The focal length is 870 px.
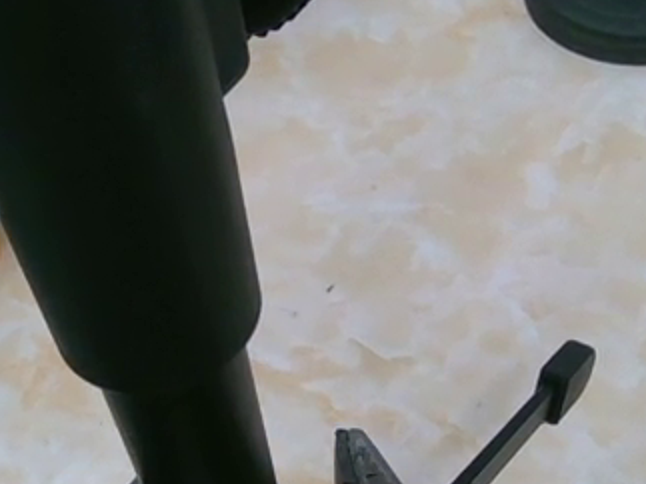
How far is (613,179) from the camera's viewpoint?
37.7cm

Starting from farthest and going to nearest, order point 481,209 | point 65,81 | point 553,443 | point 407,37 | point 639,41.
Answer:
point 407,37 → point 639,41 → point 481,209 → point 553,443 → point 65,81

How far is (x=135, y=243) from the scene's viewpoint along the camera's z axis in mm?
61

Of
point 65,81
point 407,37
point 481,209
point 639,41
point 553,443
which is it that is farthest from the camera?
point 407,37

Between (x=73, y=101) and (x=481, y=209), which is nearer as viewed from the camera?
(x=73, y=101)

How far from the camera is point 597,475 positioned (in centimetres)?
30.1

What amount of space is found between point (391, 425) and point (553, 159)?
145mm

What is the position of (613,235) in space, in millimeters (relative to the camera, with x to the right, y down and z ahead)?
(119, -2, 360)

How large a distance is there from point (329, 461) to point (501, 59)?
8.63 inches

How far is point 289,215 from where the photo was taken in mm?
393

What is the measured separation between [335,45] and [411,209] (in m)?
0.115

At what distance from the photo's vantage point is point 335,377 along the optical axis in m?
0.340

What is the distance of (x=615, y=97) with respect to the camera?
1.330 ft

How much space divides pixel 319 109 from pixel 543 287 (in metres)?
0.145

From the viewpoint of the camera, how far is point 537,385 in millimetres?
314

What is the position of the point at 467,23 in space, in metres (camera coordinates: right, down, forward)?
(0.072, -0.109, 0.449)

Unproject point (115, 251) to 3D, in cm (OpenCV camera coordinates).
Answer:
(-1.5, 0.1, 6.1)

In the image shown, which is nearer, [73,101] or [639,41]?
[73,101]

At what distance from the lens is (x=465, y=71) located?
0.429 meters

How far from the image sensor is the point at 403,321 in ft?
1.150

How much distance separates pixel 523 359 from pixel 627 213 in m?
0.083

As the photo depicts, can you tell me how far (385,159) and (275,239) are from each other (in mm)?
64
